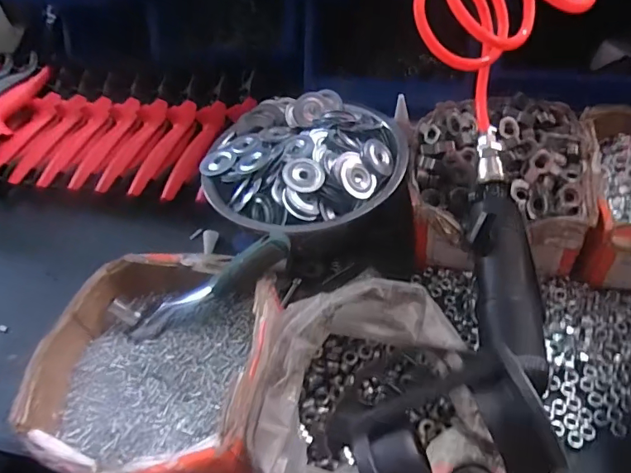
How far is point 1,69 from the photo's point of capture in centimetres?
64.0

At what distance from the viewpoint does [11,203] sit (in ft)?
1.918

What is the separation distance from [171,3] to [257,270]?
45.0cm

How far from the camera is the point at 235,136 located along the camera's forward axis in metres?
0.475

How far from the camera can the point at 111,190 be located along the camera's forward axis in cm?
52.7

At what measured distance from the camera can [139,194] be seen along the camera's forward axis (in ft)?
1.701

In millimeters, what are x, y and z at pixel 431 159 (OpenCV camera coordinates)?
(98, -65, 399)

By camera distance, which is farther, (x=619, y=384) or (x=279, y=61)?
(x=279, y=61)

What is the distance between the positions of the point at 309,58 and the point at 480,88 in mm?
240

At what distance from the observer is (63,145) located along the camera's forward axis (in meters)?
0.582

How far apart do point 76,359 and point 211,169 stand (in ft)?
0.626

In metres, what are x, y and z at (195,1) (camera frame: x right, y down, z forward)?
(-0.163, -0.322, 0.656)

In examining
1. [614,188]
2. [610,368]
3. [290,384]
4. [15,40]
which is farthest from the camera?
[15,40]

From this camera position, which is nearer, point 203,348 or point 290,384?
point 290,384

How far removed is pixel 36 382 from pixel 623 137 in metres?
0.521

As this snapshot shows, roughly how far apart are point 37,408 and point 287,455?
164 millimetres

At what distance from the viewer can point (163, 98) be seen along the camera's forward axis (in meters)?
0.580

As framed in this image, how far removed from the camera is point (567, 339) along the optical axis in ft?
1.172

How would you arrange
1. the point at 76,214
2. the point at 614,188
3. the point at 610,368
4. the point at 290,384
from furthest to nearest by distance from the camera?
the point at 76,214 > the point at 614,188 > the point at 610,368 > the point at 290,384

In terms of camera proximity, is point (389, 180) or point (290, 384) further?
point (389, 180)

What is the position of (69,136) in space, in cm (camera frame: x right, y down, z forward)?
(-29.8, -12.3, 59.2)

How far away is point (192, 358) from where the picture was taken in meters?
0.372

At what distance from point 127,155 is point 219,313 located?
0.262 m
